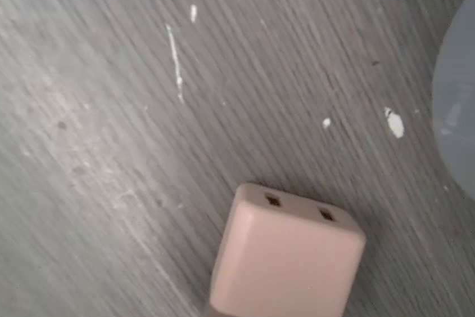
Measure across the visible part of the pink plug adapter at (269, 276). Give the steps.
Actual size ≈ 4.1 cm
Endpoints: (215, 260), (348, 299)
Apparent size = √((348 - 215)² + (299 - 260)²) = 139 px
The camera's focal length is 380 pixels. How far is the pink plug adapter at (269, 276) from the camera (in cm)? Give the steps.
Depth = focal length × actual size / apparent size = 380 × 4.1 / 139 = 11.2 cm
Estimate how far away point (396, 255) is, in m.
0.14
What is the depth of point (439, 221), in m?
0.14
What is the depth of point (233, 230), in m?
0.11
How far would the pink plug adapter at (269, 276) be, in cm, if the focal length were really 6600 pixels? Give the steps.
Depth = focal length × actual size / apparent size = 6600 × 4.1 / 139 = 194.7 cm
